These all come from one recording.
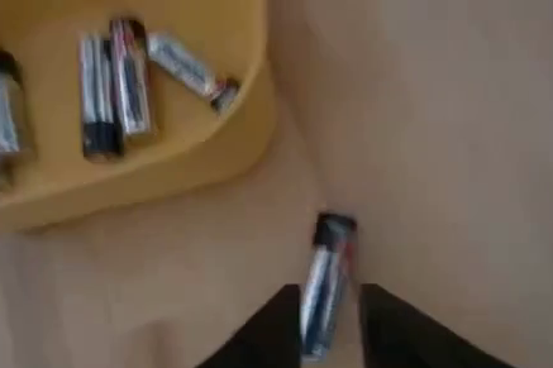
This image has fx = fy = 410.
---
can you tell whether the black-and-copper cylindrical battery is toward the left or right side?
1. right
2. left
2
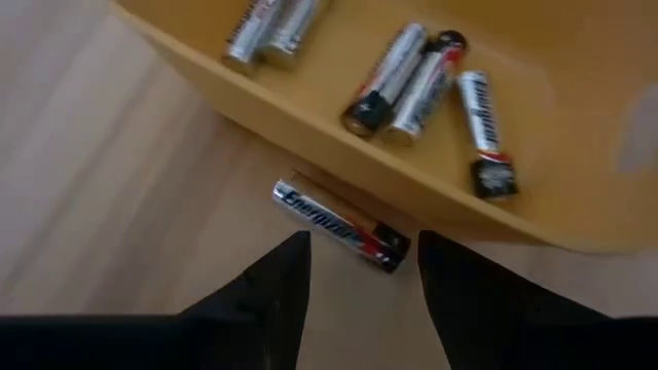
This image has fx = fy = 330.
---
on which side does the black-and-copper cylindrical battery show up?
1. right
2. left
1
